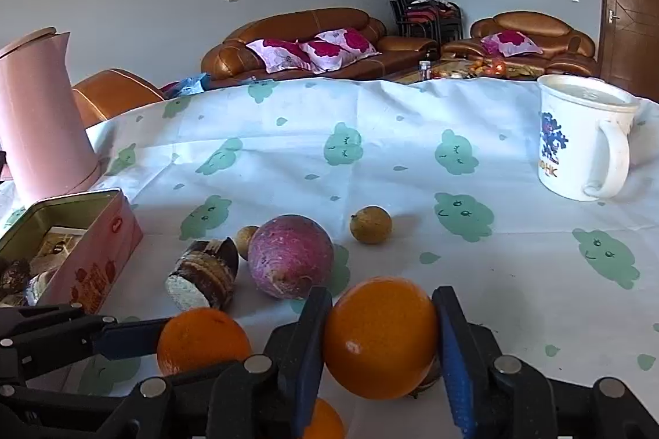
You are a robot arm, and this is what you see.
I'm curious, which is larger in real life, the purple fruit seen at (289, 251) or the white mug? white mug
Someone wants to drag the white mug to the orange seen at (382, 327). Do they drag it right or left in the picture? left
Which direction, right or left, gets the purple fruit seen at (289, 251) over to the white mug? right
